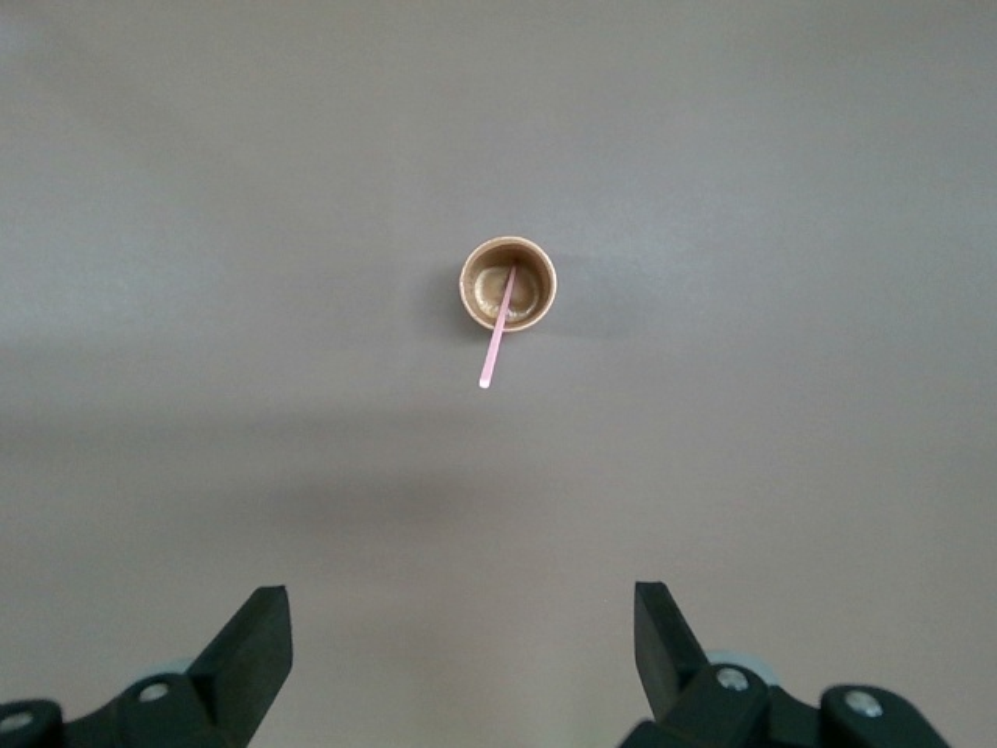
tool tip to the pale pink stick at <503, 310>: 439 mm
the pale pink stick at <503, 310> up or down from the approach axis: up
